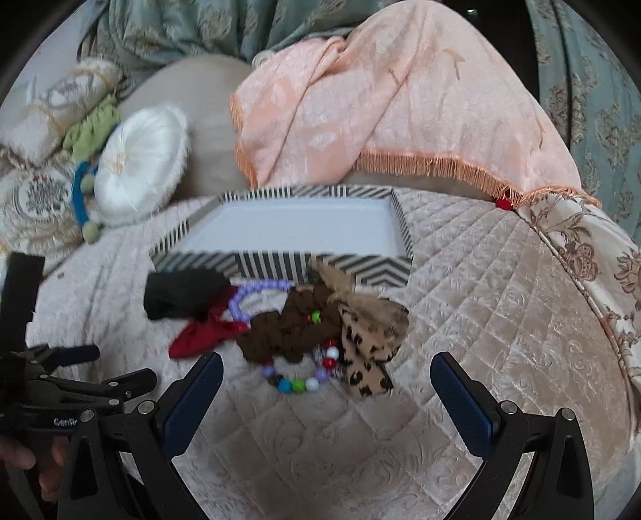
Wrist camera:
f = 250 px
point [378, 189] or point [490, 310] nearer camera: Point [490, 310].
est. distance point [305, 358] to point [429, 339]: 9.9cm.
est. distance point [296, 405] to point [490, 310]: 19.7cm.
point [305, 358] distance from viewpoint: 17.6cm.
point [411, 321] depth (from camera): 20.1cm.
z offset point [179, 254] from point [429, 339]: 7.8cm.
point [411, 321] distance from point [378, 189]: 26.7cm.
